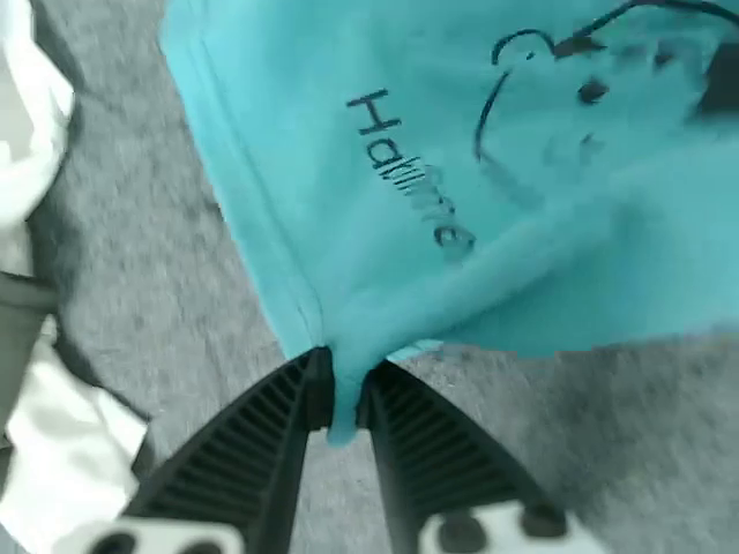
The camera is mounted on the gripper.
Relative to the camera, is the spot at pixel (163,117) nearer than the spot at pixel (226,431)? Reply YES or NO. NO
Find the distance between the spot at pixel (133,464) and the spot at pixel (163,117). 175 millimetres
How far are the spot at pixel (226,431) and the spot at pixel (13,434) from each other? 206 millimetres
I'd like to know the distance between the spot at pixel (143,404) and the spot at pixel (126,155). 123 millimetres
